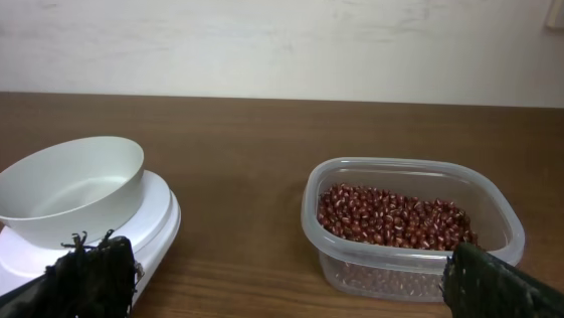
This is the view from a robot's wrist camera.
<question>Would 8 centimeters of travel straight ahead put the fingertips short of the bowl at (63,193)? Return a boolean.</question>
<answer>True</answer>
<question>Could you check whether the bowl at (63,193) is right or left of the gripper in this image?</question>
<answer>Left</answer>
<question>In which horizontal direction in the image should the gripper be moved to line up with the scale at (14,261)?</question>
<answer>Left</answer>
<question>Determine whether a 23 centimeters forward translation of the gripper moves the fingertips beyond the point level with the scale at (14,261). Return a boolean.</question>
<answer>True</answer>
